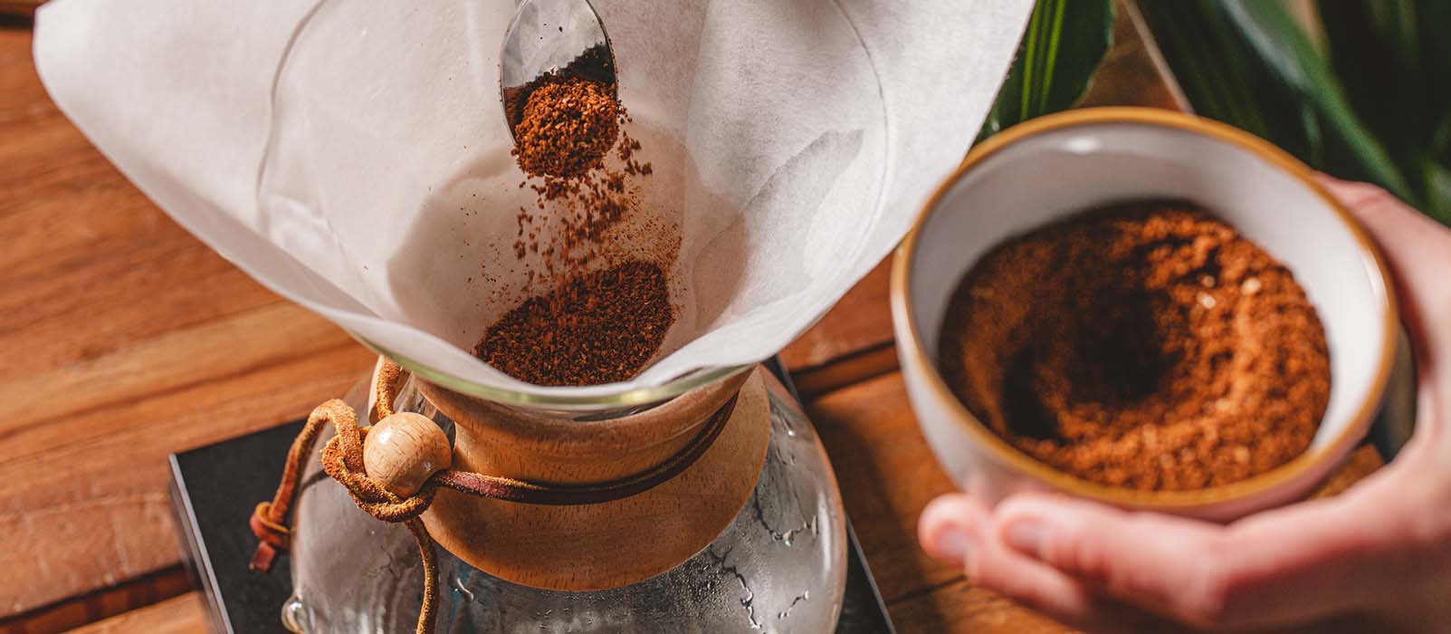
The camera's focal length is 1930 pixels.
[INFO] point-to-point distance the gold rim on bowl at column 1104, row 489–the ceramic bowl at column 1128, row 173 (cm): 8
[INFO] Distance (point column 1147, row 529, point column 1316, row 393) (cm): 5
[INFO] depth of the ceramic bowl at column 1128, row 173 (cm): 46
[INFO] depth to the gold rim on bowl at column 1104, row 489 (cm): 42
[INFO] depth to point column 1357, row 409 (cm): 42
